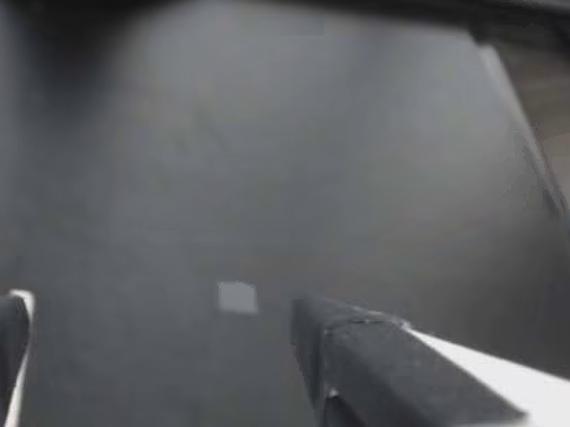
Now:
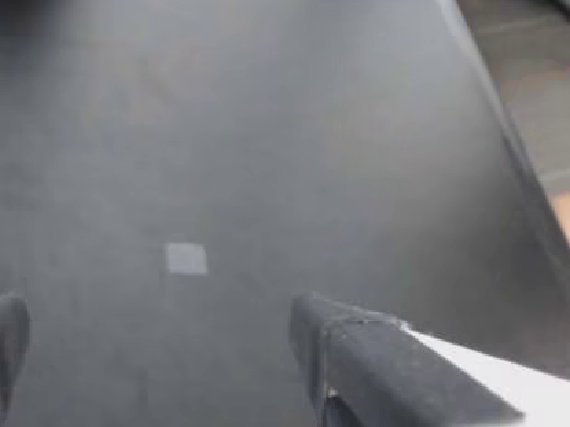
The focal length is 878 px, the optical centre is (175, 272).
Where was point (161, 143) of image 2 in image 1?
[214, 187]
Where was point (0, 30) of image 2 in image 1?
[65, 75]
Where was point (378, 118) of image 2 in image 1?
[424, 171]
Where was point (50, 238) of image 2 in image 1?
[107, 273]
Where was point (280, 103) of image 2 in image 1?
[330, 153]
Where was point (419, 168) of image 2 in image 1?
[463, 220]
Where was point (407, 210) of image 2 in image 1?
[451, 260]
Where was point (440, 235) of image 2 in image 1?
[482, 286]
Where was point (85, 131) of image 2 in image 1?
[143, 173]
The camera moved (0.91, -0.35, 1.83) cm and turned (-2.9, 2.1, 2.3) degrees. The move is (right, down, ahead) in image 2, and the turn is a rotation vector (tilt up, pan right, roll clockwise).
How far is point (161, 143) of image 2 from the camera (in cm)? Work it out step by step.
Same point in image 1: (214, 187)
Lens distortion: small
Corrected for the turn = (214, 187) rotated by (2.9, -2.1, -2.3) degrees = (178, 141)
Disparity in x = 178 - 161 = 17 px
Pixels from centre = 178 - 175 = 3 px
Depth = (focal length * move right - pixels from centre * move ahead) / disparity = (878 * 0.91 - 3 * 1.83) / 17 = (798.98 - 5.49) / 17 = 793.49 / 17 = 46.7 cm
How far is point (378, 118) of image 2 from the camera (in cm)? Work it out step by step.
Same point in image 1: (424, 171)
Lens distortion: small
Corrected for the turn = (424, 171) rotated by (2.9, -2.1, -2.3) degrees = (386, 118)
Disparity in x = 386 - 378 = 8 px, too small to triangulate
Estimated depth ≈ 51.8 cm
